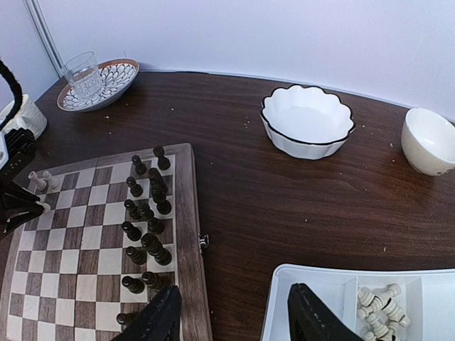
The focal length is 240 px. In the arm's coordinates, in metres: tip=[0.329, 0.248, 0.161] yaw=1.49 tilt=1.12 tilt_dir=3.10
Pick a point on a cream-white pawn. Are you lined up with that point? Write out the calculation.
Cream-white pawn: at (40, 182)
Spot straight below the gripper: (247, 321)
Error right in the image ≈ -0.303 m
Error up in the image ≈ 0.153 m
Image right, in the arm's axes = (cos(yaw), sin(yaw)) = (cos(1.49), sin(1.49)) = (0.081, 0.997)
Image up, in the arm's axes = (-sin(yaw), cos(yaw)) = (-0.997, 0.081)
Move = error right × image right + error up × image up = -0.303 × (0.081, 0.997) + 0.153 × (-0.997, 0.081) = (-0.177, -0.290) m
Goal = tip + move = (0.329, 0.248) + (-0.177, -0.290) = (0.152, -0.042) m
Distance to move = √((-0.177)² + (-0.290)²) = 0.340 m
Lined up (within 0.02 m)? 0.340 ≥ 0.02, so no
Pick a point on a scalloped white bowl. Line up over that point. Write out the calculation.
Scalloped white bowl: at (307, 122)
Spot straight below the gripper: (247, 321)
Error right in the image ≈ 0.108 m
Error up in the image ≈ 0.277 m
Image right, in the arm's axes = (cos(yaw), sin(yaw)) = (cos(1.49), sin(1.49)) = (0.081, 0.997)
Image up, in the arm's axes = (-sin(yaw), cos(yaw)) = (-0.997, 0.081)
Move = error right × image right + error up × image up = 0.108 × (0.081, 0.997) + 0.277 × (-0.997, 0.081) = (-0.267, 0.130) m
Goal = tip + move = (0.329, 0.248) + (-0.267, 0.130) = (0.062, 0.378) m
Distance to move = √((-0.267)² + 0.130²) = 0.297 m
Lined up before the move (within 0.02 m)? 0.297 ≥ 0.02, so no
